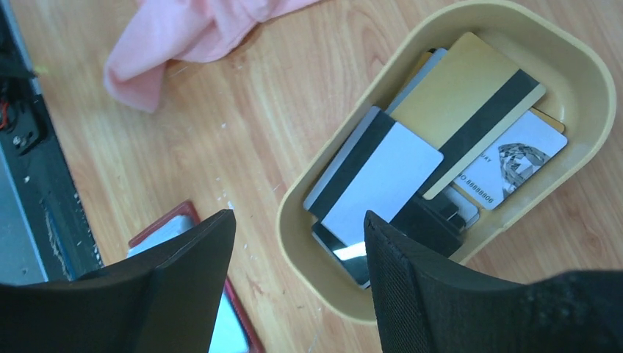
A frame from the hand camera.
Question: How far would the fingers have to move in a straight line to touch the oval tan dish at x=588, y=66?
Options: 0.250 m | 0.087 m | 0.424 m | 0.148 m
Answer: 0.148 m

